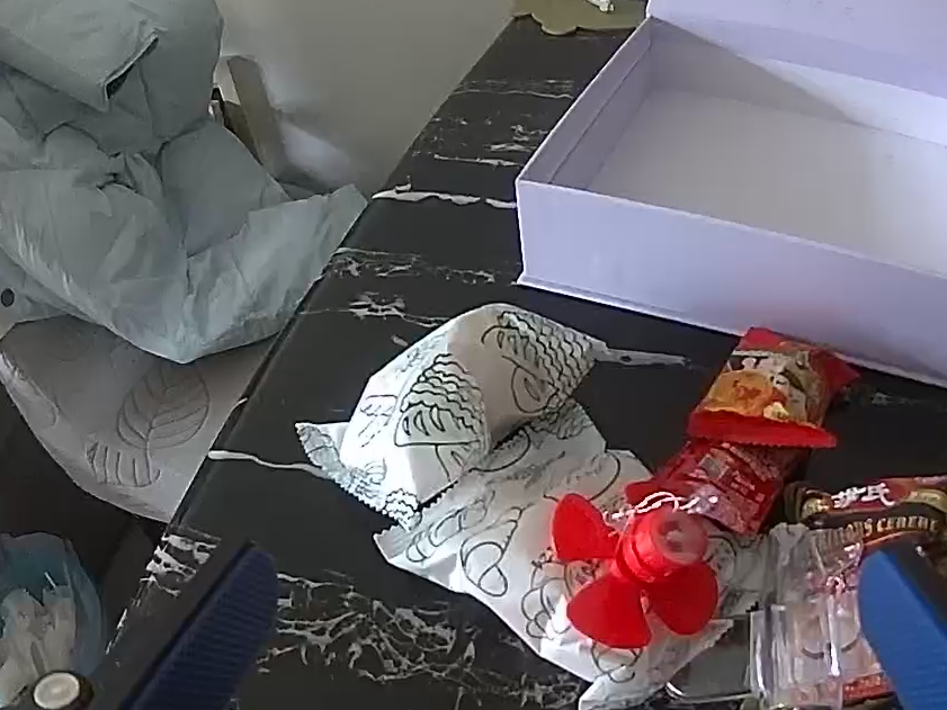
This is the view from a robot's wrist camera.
1. From this vantage point, how far off is the red fan?
about 0.169 m
2. Quick one: is the snack wrapper located at (493,369) under 0.1 m wide? Return a boolean.
true
3. How far apart are the white box located at (782,155) and the snack wrapper located at (493,369) in real space, point to point?
about 0.266 m
4. Could you figure out which of the snack wrapper located at (493,369) and the white box located at (782,155) is farther away?
the white box
5. Figure out the length of the snack wrapper located at (493,369).
about 0.091 m
